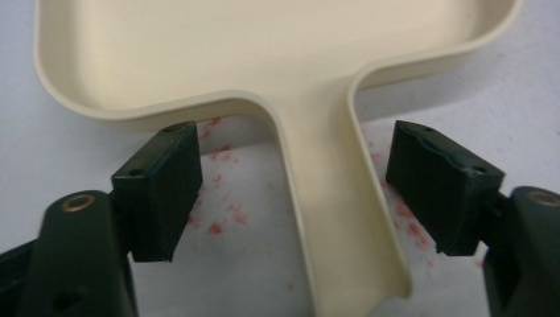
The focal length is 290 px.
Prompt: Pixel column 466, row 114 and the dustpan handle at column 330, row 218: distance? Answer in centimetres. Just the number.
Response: 6.8

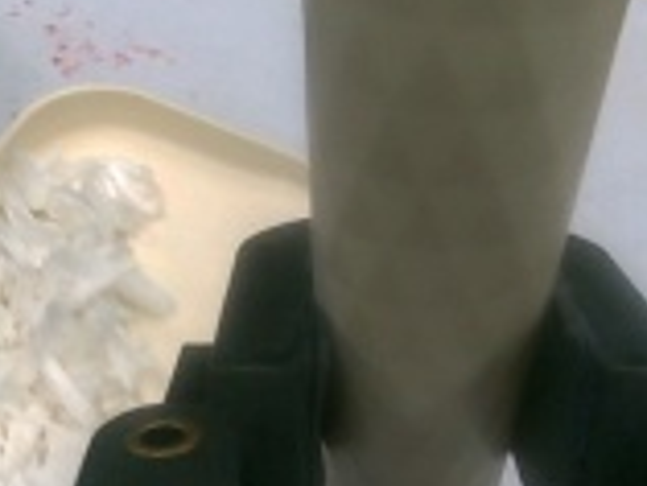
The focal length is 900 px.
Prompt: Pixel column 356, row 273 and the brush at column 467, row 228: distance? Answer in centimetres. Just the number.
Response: 1.2

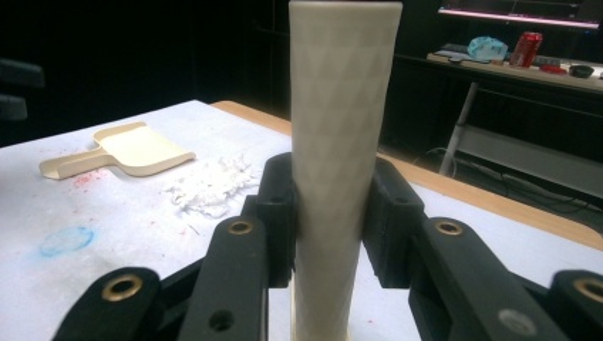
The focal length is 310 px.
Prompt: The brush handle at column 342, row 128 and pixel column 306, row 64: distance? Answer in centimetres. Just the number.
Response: 1.7

